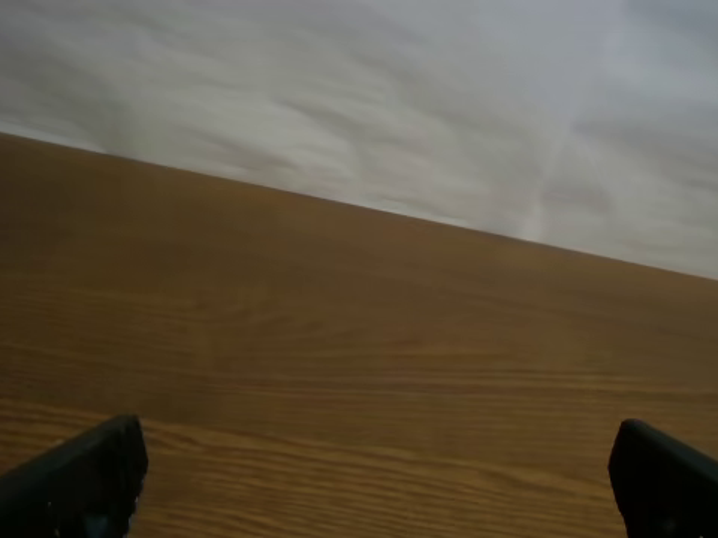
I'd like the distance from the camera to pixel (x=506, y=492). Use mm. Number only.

299

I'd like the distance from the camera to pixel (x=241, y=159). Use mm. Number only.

612

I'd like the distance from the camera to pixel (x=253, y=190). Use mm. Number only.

609

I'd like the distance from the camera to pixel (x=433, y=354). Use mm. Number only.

403

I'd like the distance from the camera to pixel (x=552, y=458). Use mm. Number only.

333

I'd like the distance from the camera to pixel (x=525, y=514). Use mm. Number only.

288

